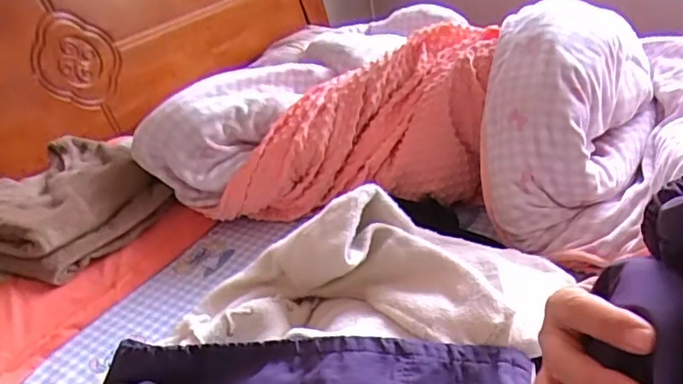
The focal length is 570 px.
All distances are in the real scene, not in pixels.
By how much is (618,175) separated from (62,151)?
1.115 meters

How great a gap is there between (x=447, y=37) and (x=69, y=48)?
3.123 ft

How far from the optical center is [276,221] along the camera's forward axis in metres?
1.213

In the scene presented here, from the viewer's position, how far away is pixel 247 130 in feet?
3.925

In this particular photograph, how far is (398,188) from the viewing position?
1.083 m

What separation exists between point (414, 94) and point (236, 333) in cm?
58.6

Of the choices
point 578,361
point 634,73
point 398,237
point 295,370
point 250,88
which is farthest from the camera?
point 250,88

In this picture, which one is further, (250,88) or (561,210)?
(250,88)

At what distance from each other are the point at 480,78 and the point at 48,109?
1.073 meters

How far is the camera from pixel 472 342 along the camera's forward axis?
664mm

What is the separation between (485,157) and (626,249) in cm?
27.9

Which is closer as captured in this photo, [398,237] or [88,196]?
[398,237]

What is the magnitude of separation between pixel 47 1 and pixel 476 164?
1132mm

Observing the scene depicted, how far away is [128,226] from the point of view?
116.8 cm

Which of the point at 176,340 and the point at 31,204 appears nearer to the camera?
the point at 176,340

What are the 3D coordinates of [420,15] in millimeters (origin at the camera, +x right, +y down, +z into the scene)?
(240, -518, 1704)

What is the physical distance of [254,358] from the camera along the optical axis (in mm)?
728

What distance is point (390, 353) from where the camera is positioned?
0.659m

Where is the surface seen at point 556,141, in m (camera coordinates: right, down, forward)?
(0.345, -0.082, 0.877)

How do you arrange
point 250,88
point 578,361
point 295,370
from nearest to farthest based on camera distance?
point 578,361, point 295,370, point 250,88

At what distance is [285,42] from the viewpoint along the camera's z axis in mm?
2057

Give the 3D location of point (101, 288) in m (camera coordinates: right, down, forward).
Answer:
(-0.421, 0.176, 1.087)

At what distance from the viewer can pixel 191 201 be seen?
1.227 m
